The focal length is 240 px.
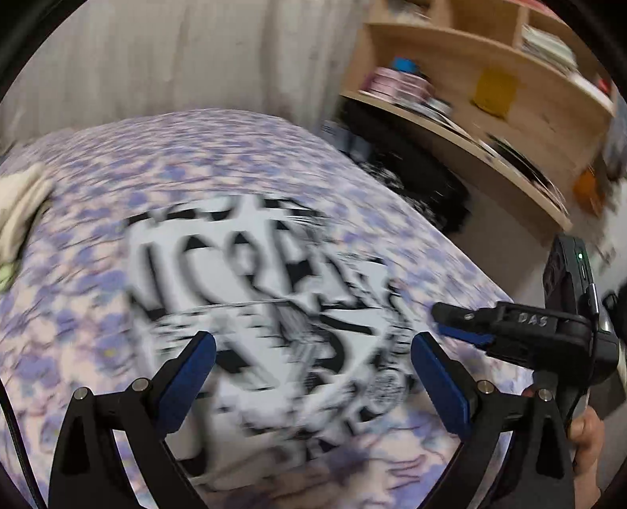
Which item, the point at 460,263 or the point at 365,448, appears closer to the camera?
the point at 365,448

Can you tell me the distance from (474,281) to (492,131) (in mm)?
785

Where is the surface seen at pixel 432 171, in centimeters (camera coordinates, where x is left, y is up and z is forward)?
(-47.6, 33.5, 85.9)

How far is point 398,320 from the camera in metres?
0.291

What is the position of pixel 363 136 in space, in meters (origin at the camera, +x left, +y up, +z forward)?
(-0.234, 0.553, 1.029)

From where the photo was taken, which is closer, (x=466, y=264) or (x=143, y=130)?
(x=466, y=264)

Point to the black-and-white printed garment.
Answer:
[264,299]

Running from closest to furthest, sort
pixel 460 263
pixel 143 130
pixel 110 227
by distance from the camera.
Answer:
pixel 110 227
pixel 460 263
pixel 143 130

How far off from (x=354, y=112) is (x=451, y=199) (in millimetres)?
604

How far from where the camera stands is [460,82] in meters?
0.784

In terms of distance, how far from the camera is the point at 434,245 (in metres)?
0.511

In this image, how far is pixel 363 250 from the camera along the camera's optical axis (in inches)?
16.20

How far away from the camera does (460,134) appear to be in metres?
0.736

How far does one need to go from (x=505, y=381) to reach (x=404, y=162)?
0.905 m

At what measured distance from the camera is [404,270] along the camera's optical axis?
15.94 inches

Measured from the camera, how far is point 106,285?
21.9 centimetres

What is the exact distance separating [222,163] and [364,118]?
77.5cm

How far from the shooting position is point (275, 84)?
3.323 feet
